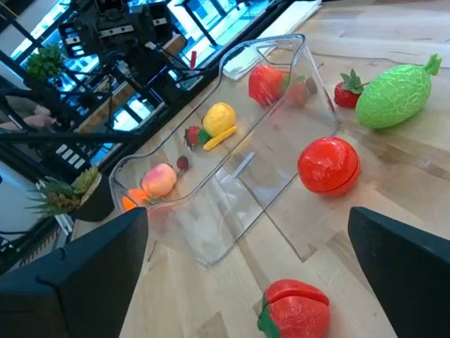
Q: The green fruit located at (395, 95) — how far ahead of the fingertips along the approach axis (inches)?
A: about 6.8 in
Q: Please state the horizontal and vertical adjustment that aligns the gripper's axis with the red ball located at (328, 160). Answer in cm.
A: right 7.4 cm; down 3.0 cm
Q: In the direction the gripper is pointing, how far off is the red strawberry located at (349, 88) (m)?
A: about 0.246 m
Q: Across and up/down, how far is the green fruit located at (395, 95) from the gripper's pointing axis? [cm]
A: right 13.3 cm; up 2.2 cm
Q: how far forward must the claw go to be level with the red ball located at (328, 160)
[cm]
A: about 15.2 cm
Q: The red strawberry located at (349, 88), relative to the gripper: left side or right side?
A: right
